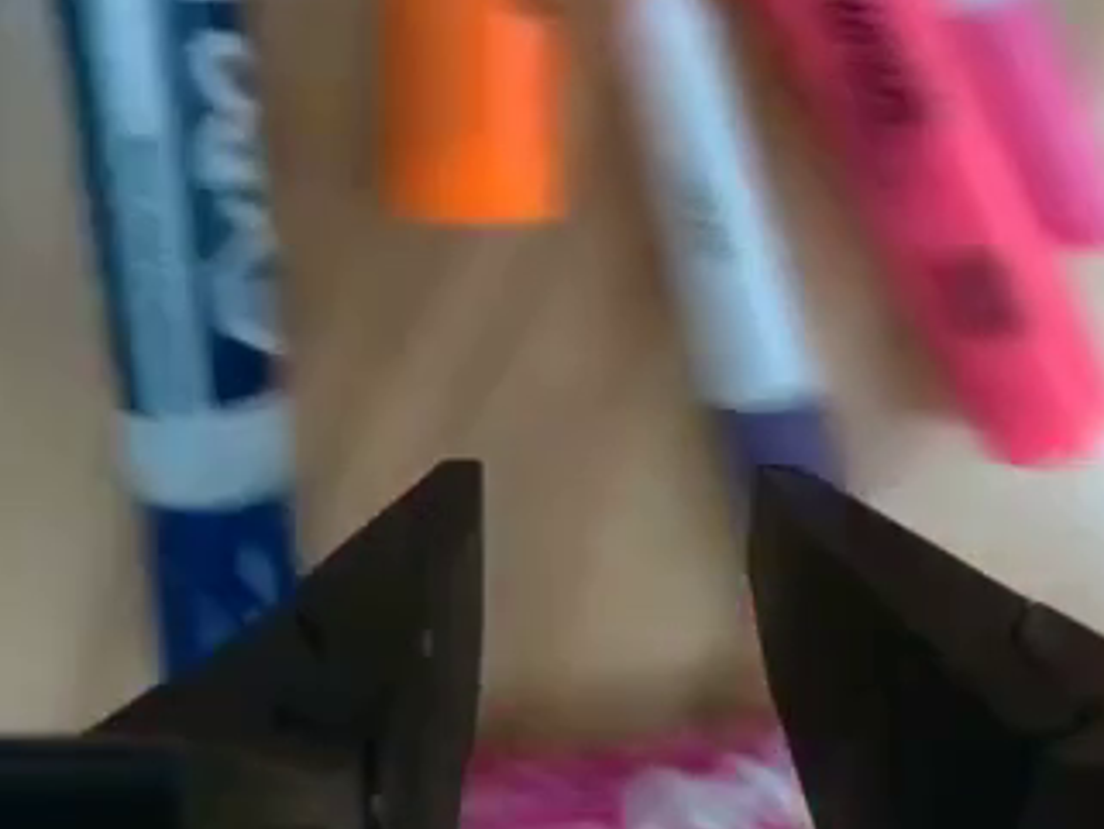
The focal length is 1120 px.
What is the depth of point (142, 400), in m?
0.109
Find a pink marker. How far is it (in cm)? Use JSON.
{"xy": [620, 803], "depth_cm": 13.3}
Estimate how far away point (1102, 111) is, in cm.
14.6
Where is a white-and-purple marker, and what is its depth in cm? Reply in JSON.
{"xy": [706, 249], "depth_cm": 12.7}
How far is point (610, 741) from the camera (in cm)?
14.6
